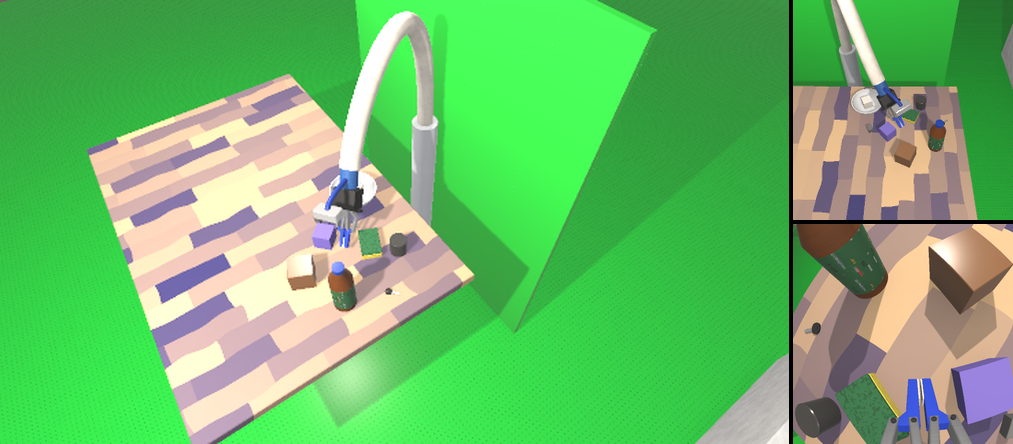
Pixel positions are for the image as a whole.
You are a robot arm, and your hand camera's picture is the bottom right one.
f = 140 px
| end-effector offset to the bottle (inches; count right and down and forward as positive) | -2.6, -4.9, 0.7 |
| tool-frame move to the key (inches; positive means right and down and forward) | -6.3, -1.2, 2.9 |
